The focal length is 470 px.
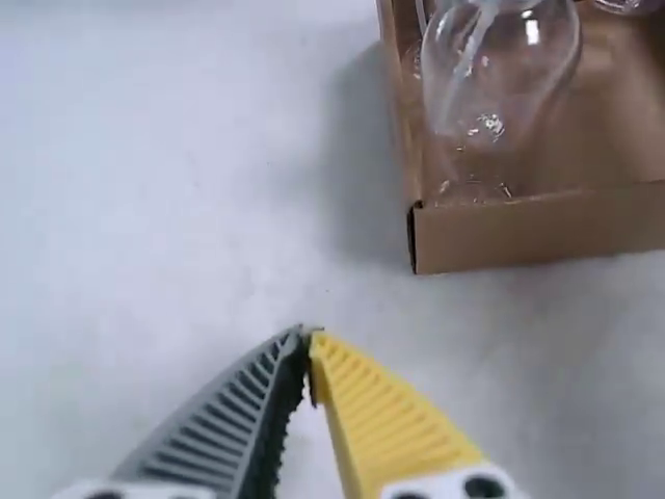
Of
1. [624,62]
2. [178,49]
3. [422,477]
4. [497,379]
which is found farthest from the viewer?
[178,49]

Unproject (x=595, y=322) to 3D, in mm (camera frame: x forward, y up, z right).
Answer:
(167, -25, 93)

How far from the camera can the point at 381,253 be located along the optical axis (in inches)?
7.72

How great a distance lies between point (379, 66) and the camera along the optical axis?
246mm

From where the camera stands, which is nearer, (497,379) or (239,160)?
(497,379)

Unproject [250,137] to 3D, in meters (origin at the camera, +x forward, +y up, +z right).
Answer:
(0.240, 0.059, -0.042)

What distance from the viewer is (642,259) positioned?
17.5 cm

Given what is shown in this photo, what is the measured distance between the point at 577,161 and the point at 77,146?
254mm

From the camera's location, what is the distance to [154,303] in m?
0.21

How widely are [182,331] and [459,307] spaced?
0.374ft

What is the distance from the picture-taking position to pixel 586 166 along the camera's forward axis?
0.650 feet

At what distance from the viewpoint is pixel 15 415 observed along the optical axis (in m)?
0.20

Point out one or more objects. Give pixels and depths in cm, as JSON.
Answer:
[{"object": "white table", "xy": [157, 155], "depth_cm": 24.7}]

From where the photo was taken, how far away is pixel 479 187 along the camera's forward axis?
201 mm

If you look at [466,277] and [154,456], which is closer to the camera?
[154,456]

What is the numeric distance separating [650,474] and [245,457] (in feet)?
0.43

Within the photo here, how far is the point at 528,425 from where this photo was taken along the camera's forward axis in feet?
0.51

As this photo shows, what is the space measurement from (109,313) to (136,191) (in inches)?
2.55
